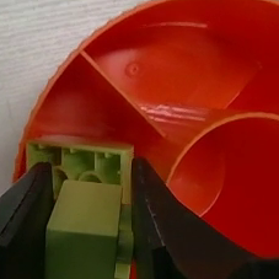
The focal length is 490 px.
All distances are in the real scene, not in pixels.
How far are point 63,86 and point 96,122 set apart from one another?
0.023m

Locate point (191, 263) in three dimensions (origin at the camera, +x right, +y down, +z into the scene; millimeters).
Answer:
(8, 18, 74)

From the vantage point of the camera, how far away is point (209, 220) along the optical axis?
249 mm

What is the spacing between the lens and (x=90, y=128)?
197 mm

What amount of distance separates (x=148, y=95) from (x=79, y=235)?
13.3 cm

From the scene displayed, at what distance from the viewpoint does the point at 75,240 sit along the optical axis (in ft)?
0.415

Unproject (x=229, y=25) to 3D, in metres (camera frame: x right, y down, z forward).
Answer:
(0.040, -0.051, 0.215)

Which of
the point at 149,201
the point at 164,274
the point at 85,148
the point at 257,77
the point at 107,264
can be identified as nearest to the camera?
the point at 164,274

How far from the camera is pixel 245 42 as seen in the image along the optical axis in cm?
22.9

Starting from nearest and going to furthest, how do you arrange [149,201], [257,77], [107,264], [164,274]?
[164,274] → [149,201] → [107,264] → [257,77]

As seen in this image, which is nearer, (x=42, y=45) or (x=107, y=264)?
(x=107, y=264)

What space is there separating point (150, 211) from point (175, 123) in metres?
0.075

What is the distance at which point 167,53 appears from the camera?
0.246 meters

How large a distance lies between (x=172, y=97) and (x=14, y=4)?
0.095 meters

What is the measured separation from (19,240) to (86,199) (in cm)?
5.4

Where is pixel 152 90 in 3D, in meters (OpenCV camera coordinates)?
(0.007, -0.025, 0.249)

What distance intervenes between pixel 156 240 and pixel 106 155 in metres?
0.086

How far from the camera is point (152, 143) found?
172 millimetres

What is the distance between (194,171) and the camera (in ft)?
0.827

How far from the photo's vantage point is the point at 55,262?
0.127 meters

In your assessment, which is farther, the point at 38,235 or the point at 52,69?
the point at 52,69

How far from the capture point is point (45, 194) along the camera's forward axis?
0.124m

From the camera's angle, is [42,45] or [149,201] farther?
[42,45]
